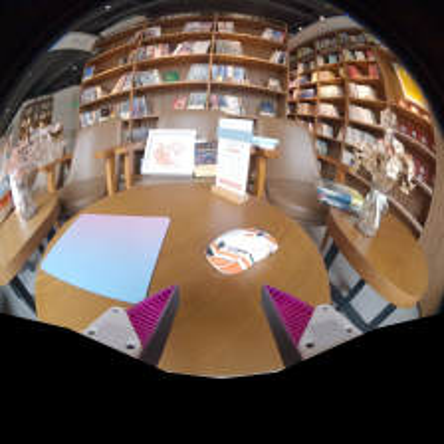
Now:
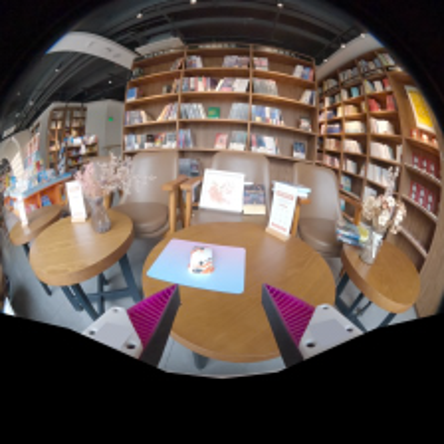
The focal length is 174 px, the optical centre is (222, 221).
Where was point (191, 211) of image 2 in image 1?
[132, 179]
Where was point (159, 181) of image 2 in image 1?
[102, 152]
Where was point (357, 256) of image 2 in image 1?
[352, 225]
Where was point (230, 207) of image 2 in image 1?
[179, 170]
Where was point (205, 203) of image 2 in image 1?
[149, 168]
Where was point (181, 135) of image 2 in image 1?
[135, 104]
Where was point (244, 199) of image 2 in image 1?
[196, 159]
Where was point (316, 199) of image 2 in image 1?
[287, 156]
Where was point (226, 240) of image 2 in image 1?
[149, 208]
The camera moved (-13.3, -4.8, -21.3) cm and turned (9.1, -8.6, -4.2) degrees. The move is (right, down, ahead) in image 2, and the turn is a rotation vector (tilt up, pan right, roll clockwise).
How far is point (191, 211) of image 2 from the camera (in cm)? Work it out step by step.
Same point in image 1: (132, 179)
Lens distortion: too large to triangulate
Depth by eye ≈ 109.6 cm
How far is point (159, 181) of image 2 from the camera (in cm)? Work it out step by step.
Same point in image 1: (102, 152)
Lens distortion: too large to triangulate
Depth by eye ≈ 125.0 cm
